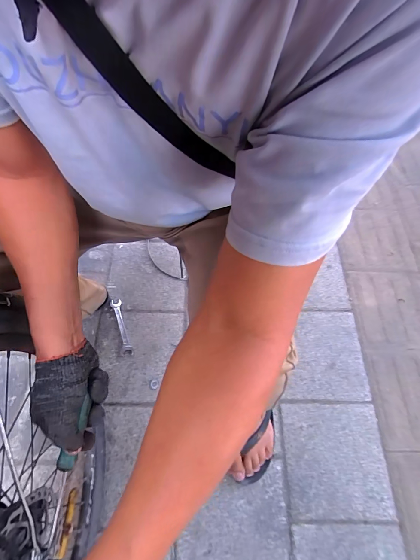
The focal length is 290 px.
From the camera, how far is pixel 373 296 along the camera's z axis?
86.6cm

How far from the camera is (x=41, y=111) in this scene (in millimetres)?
232

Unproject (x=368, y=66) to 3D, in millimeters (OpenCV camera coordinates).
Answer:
(78, -105, 142)

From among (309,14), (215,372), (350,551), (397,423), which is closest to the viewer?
(309,14)

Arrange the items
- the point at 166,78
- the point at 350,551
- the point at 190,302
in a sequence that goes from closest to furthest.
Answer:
the point at 166,78
the point at 190,302
the point at 350,551

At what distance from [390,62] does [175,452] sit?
0.272m

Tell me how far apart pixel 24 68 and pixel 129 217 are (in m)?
0.194

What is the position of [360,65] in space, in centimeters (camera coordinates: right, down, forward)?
(7.4, -10.6, 14.2)

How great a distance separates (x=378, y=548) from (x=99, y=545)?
2.353ft

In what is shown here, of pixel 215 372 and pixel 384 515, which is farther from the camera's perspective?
pixel 384 515

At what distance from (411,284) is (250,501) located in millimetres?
765

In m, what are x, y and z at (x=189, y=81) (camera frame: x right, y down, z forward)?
(-0.013, -0.123, 0.178)

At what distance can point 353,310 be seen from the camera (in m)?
0.866

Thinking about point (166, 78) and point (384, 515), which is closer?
point (166, 78)

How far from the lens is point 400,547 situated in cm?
62.8

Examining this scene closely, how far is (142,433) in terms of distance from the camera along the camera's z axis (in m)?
0.725

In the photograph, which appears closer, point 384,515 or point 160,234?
point 160,234

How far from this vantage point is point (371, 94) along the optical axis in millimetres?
152

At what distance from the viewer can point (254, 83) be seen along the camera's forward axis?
0.167 meters

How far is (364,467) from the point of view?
0.691 m

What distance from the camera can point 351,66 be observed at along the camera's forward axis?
144 mm

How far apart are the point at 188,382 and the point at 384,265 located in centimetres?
88.1

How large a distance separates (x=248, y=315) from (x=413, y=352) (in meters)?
0.808
